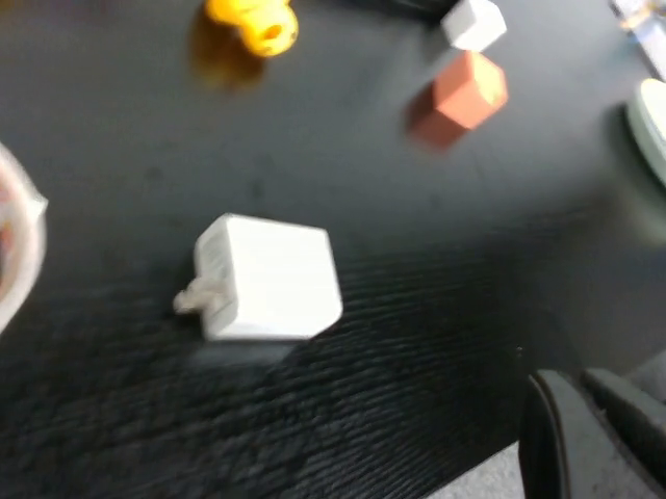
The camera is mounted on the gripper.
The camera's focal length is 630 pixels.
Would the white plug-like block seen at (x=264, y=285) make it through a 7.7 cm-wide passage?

yes

